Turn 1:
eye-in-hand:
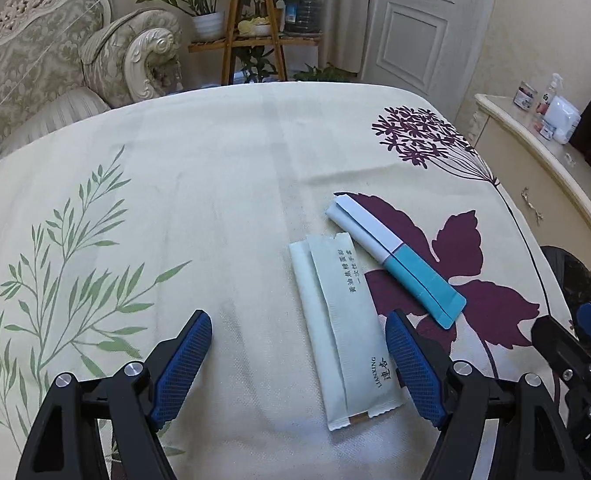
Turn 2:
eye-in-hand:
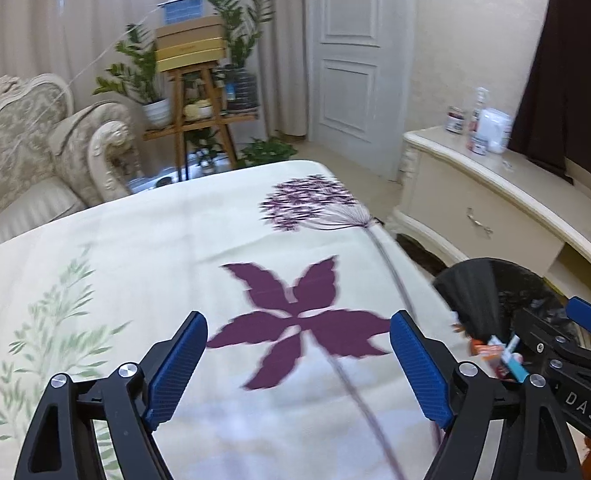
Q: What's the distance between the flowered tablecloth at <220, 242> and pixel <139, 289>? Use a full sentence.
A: Taking depth into account, the flowered tablecloth at <220, 242> and pixel <139, 289> are 3.7in apart.
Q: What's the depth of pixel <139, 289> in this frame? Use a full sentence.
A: Pixel <139, 289> sits 8.5in from the camera.
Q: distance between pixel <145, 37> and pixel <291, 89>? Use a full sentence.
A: A straight line from pixel <145, 37> to pixel <291, 89> would be 47.4in long.
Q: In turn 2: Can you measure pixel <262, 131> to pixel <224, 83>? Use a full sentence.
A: The distance of pixel <262, 131> from pixel <224, 83> is about 33.4in.
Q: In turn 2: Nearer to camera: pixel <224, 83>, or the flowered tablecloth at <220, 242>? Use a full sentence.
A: Of the two, pixel <224, 83> and the flowered tablecloth at <220, 242>, the one nearest the camera is the flowered tablecloth at <220, 242>.
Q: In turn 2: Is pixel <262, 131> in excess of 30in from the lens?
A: Yes
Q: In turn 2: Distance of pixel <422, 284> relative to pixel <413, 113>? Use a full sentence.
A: Going straight from pixel <413, 113> to pixel <422, 284> covers 57.8in.
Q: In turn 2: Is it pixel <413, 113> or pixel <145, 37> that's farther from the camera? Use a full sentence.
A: Ranking pixel <413, 113> and pixel <145, 37> by depth, the farther comes out as pixel <413, 113>.
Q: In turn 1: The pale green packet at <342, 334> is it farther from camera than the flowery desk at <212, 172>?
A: No
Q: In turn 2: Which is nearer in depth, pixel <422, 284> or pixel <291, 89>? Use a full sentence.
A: Of pixel <422, 284> and pixel <291, 89>, the camera is closer to pixel <422, 284>.
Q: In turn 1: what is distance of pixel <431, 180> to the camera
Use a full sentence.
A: The picture puts pixel <431, 180> at a depth of 7.0in.
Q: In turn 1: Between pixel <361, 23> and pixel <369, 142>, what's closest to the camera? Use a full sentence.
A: From the camera's viewpoint, the closer of pixel <361, 23> and pixel <369, 142> is pixel <369, 142>.
